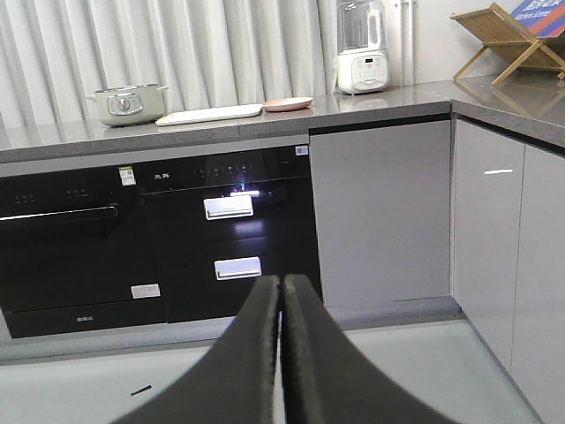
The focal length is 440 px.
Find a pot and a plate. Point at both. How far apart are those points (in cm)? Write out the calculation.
Pot: pixel (128, 105), depth ≈ 160.0 cm
Plate: pixel (291, 103), depth ≈ 155.4 cm
Offset across the image ≈ 59.3 cm
Depth offset = 160.0 − 155.4 = 4.6 cm
Distance = √(offset across the image² + depth offset²) = √(59.3² + 4.6²) = 59.5 cm
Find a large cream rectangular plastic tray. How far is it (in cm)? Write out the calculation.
Location: (228, 112)
Opposite edges: (157, 120), (260, 109)
Size in the image = √((260 − 157)² + (120 − 109)²) = 104 px
Physical size ≈ 38.4 cm
Distance = focal length × physical size / size in the image = 440 × 38.4 / 104 = 162.5 cm
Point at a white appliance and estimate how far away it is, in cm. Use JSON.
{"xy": [362, 43], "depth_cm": 182.9}
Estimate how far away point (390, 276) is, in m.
1.61
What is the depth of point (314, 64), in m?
1.96
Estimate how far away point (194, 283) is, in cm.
161.3
